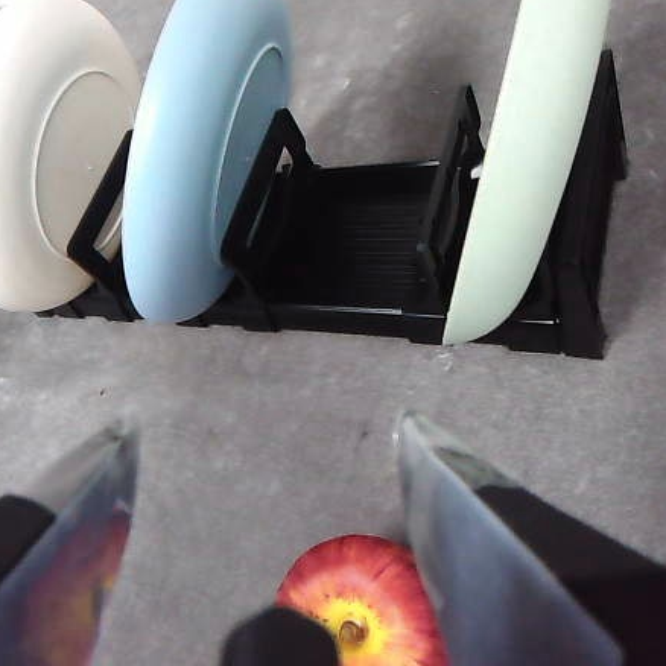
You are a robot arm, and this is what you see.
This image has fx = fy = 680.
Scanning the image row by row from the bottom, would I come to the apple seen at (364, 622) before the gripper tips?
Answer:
Yes.
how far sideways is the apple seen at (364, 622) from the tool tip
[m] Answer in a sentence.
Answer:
The left/right displacement of the apple seen at (364, 622) relative to the tool tip is 0.034m to the right.
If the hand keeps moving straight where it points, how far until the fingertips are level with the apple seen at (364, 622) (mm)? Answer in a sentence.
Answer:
The fingertips would draw even with the apple seen at (364, 622) after a forward move of 73mm.
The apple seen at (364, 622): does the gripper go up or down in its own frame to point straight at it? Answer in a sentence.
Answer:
In the end effector's frame, the vertical direction toward the apple seen at (364, 622) is down.
